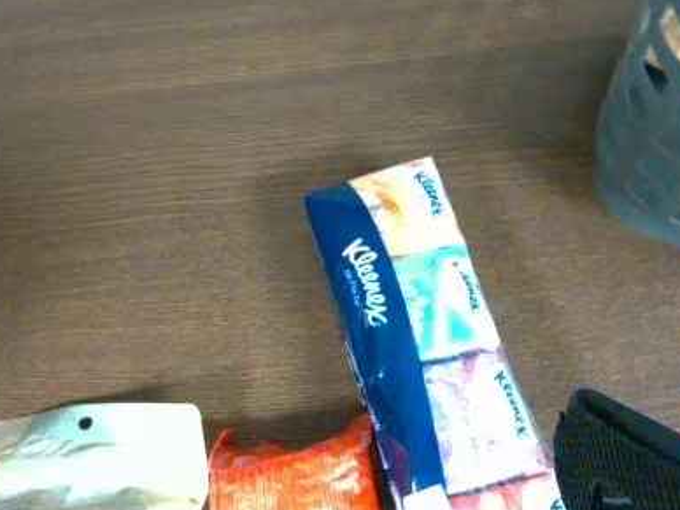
Right or left: which way to slide the gripper toward the tissue pack at pixel x=425, y=328? Tell me briefly.
Hmm, right.
How far does the arm still need to advance before the fingertips are even with the tissue pack at pixel x=425, y=328? Tell me briefly.
It's 143 mm.
